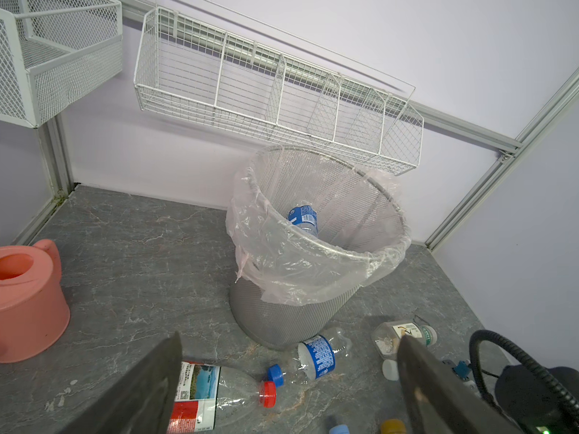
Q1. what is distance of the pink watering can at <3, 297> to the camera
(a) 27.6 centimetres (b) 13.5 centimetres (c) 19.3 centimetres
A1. a

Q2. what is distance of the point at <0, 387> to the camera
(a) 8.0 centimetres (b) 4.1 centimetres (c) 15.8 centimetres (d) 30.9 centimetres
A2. d

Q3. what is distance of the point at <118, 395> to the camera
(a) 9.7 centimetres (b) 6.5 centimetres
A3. b

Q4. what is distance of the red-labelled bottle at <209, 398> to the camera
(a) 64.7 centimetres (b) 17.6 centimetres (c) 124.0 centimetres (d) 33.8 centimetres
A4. d

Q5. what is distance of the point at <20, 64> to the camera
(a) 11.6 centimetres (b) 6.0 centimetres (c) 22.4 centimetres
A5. c

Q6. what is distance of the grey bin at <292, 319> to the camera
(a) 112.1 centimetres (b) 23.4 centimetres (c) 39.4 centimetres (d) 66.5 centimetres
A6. c

